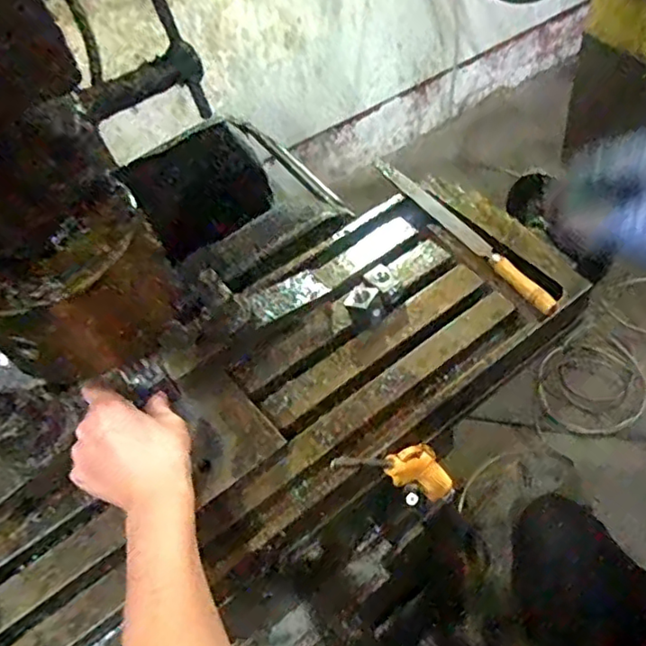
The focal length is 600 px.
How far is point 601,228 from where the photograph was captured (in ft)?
1.132

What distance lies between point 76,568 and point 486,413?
1118 millimetres

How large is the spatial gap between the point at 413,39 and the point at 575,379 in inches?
47.29

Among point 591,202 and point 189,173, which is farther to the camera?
point 189,173

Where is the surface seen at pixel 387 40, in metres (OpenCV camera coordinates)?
(0.212, -0.845, 1.941)

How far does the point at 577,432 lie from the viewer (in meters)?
1.412

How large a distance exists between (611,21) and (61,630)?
1.743 metres

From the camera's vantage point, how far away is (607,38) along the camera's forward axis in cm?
158.1

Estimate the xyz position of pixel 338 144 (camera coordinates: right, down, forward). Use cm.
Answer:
(6.4, -56.1, 203.9)

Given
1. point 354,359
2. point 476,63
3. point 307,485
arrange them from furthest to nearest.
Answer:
point 476,63
point 354,359
point 307,485

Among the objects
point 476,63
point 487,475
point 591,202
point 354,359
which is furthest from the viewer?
point 476,63

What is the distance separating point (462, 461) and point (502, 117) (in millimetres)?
1470

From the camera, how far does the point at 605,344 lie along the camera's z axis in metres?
1.435

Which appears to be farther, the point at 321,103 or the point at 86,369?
the point at 321,103

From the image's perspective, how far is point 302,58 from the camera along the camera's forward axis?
182.3cm

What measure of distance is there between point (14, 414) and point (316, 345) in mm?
249

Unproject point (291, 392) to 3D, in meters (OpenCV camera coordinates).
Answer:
(-0.026, 0.065, 0.555)

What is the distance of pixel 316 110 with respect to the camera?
6.359ft

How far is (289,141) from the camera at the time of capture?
6.348ft

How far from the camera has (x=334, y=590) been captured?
628 millimetres

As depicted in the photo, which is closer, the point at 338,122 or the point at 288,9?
the point at 288,9

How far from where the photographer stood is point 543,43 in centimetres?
224.9

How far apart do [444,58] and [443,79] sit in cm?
6.5
